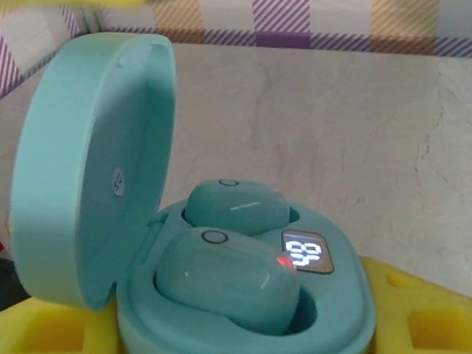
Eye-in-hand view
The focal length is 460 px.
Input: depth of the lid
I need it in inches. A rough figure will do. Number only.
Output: 2
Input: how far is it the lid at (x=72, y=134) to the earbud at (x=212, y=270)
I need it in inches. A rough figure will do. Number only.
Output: 1
